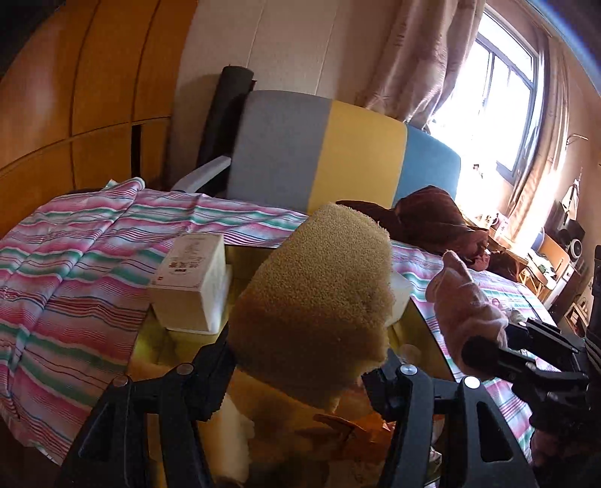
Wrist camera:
[request] What's the camera's distance to the spot at pixel <206, 335>, in cm?
[reply] I'd estimate 21.6 cm.
[request] Range to the spot at pixel <164, 187>, in cm?
[reply] Roughly 119.4 cm from the viewpoint.
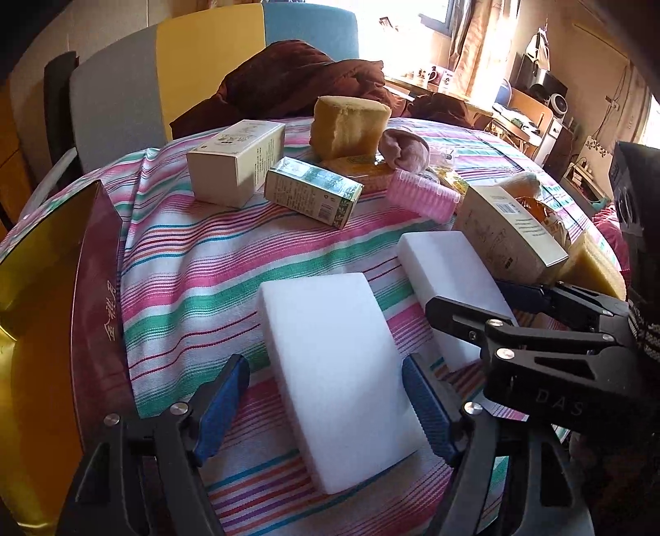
[request] What's the camera's distance to the spot at pixel <494, 223>, in cm?
[reply] I'd estimate 16.2 cm.
[request] Range to the spot at pixel <140, 401>, in cm?
[reply] Roughly 10.2 cm from the viewpoint.
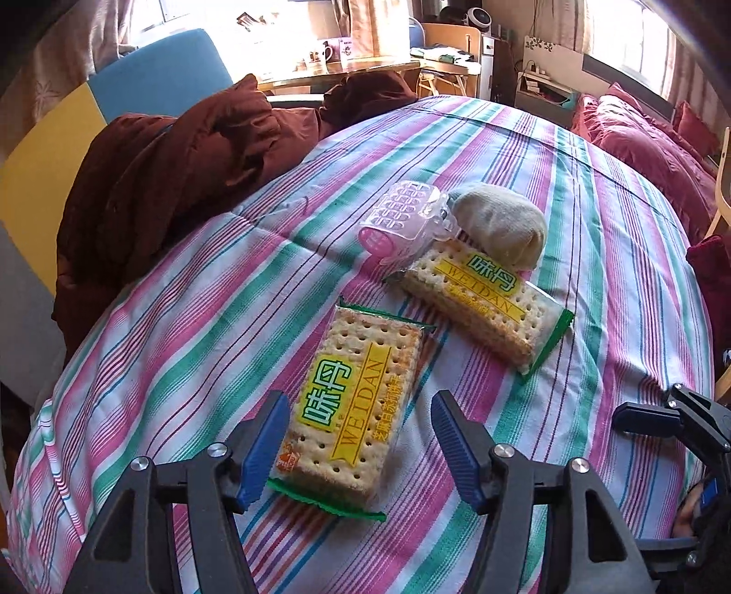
[request] What's the camera's distance to the spot at pixel <205, 325>, in cm?
[reply] I'd estimate 17.4 cm.
[request] Range to the spot at pixel <262, 160>, in cm?
[reply] Roughly 23.4 cm from the viewpoint.
